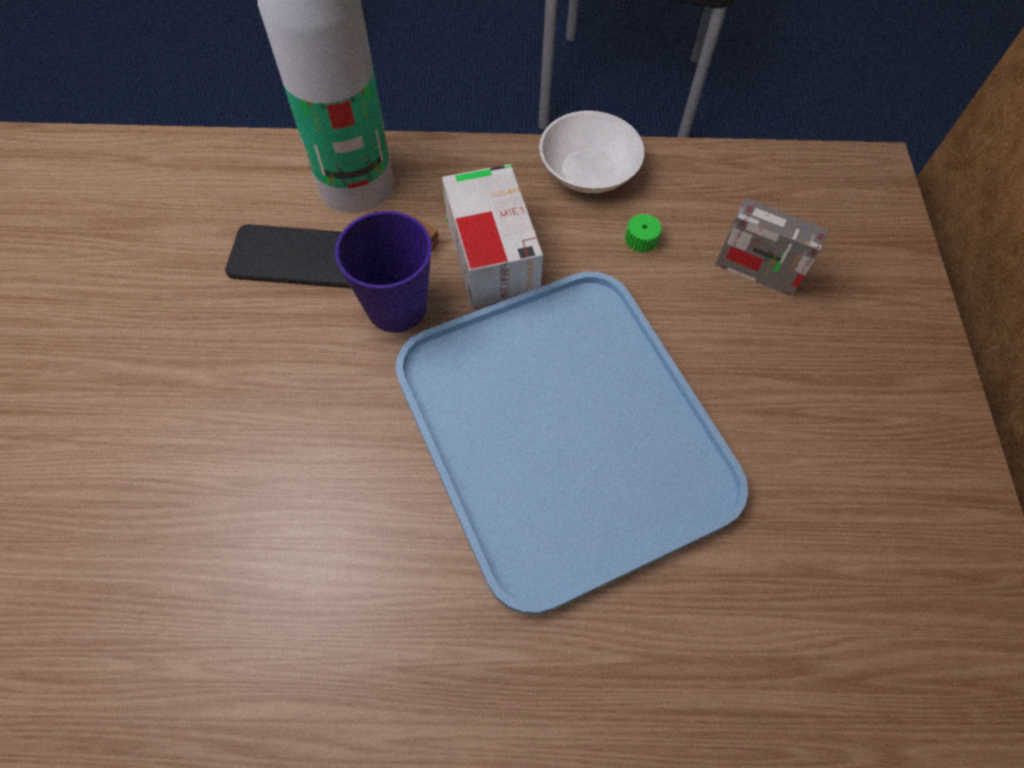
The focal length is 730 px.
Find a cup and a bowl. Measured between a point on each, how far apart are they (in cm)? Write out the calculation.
Cup: at (386, 262), depth ~ 74.7 cm
Bowl: at (591, 151), depth ~ 86.5 cm
Offset in the image plane ~ 27.1 cm
Depth offset = 86.5 - 74.7 = 11.8 cm
Total distance = sqrt(offset in the image plane**2 + depth offset**2) = sqrt(27.1**2 + 11.8**2) = 29.6 cm
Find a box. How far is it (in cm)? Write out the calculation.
Position in the image: (492, 235)
Edge pixels: (475, 171), (512, 297)
Apparent size = sqrt((512 - 475)**2 + (297 - 171)**2) = 131 px
True size ~ 13.7 cm
Distance from the camera = focal length * true size / apparent size = 730 * 13.7 / 131 = 76.3 cm
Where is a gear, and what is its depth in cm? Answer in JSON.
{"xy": [643, 233], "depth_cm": 78.7}
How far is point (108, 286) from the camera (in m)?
0.772
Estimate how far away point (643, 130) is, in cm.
202.1
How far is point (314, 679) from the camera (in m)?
0.596
